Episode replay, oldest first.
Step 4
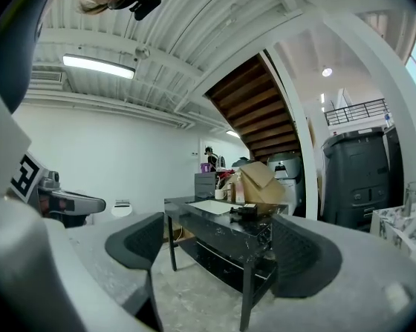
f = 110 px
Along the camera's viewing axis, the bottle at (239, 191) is 3.0 ft out.
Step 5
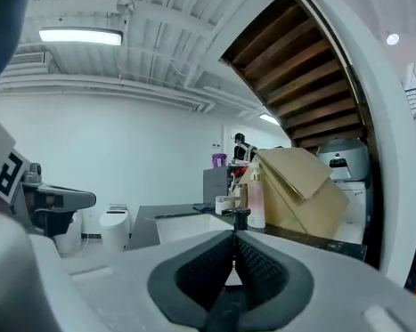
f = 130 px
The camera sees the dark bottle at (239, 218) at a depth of 0.7 ft.
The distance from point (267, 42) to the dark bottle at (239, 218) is 6.5 ft.
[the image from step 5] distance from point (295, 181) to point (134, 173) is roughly 8.2 ft
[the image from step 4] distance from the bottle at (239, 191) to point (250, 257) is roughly 1.9 ft
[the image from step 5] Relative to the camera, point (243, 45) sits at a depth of 4.5 ft.
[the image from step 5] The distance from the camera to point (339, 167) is 2.8 ft.
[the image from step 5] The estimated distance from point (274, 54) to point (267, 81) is 1.3 ft.
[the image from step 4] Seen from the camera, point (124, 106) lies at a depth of 6.3 ft.
